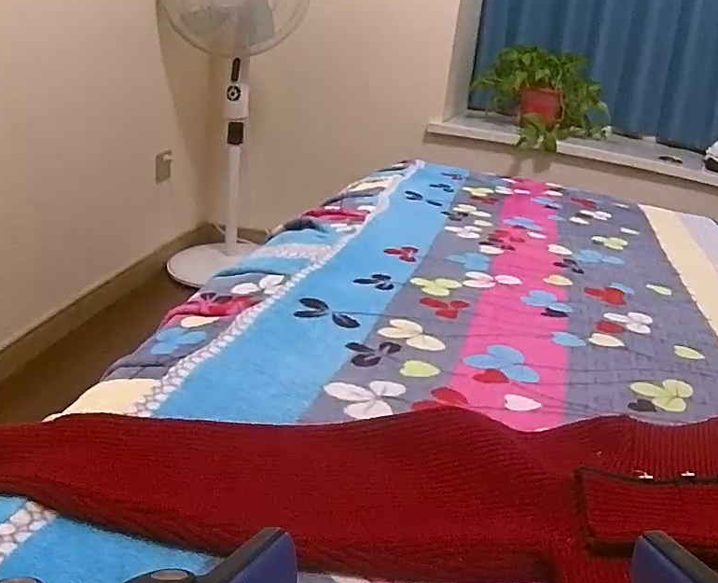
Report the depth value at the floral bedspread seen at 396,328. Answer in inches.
Roughly 29.1 in.
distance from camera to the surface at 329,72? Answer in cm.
Its depth is about 209.8 cm.
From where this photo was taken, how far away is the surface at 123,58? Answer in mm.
1753 mm, roughly.
